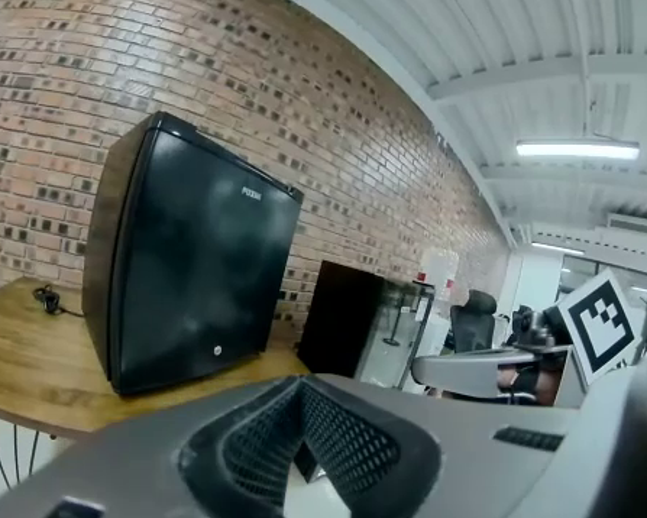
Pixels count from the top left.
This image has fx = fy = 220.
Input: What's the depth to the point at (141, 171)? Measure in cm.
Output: The depth is 23.2 centimetres.
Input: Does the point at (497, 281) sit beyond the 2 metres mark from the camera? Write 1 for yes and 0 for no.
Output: 1
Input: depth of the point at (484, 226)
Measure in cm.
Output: Its depth is about 306.1 centimetres.
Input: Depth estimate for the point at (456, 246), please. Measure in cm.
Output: 244.0 centimetres.
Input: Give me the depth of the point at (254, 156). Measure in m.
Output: Close to 0.910 metres.
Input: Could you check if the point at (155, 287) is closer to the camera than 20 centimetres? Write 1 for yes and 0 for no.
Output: 0
